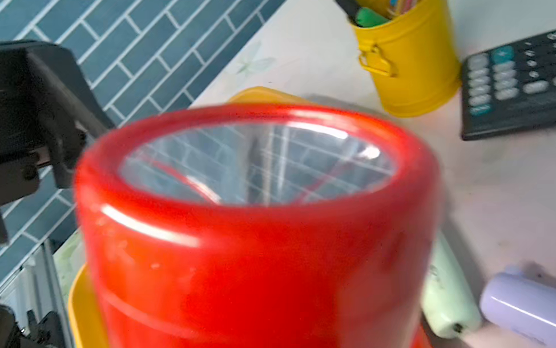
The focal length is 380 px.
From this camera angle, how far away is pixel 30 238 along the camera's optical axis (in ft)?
2.33

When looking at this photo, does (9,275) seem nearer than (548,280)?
No

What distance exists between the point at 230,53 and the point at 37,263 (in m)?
0.54

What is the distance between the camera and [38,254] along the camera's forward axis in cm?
69.2

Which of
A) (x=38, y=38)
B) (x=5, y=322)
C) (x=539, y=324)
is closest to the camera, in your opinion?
(x=539, y=324)

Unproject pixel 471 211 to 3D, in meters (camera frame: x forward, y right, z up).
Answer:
(0.357, 0.171, -0.033)

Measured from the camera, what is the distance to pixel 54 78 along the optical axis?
0.17 metres

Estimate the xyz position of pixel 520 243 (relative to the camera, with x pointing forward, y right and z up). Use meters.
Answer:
(0.323, 0.193, -0.054)

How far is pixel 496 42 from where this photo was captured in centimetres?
46.2

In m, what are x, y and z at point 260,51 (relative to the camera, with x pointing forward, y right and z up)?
(0.735, -0.036, 0.208)

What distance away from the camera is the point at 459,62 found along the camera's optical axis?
471mm

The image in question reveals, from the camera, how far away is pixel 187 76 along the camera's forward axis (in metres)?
0.78

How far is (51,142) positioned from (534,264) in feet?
1.12

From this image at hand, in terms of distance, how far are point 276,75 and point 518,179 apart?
0.40m

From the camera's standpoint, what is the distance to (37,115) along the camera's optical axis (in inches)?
6.97

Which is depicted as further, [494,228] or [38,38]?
[38,38]

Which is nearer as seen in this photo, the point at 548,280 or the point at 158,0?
the point at 548,280

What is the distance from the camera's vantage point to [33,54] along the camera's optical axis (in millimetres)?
166

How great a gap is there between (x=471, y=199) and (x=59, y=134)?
1.107 ft

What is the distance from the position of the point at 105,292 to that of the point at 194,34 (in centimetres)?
78.0

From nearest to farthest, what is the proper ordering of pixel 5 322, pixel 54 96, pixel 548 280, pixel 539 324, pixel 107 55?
pixel 54 96
pixel 539 324
pixel 548 280
pixel 5 322
pixel 107 55

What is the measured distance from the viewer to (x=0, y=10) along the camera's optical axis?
0.58 meters

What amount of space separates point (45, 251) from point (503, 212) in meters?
0.73
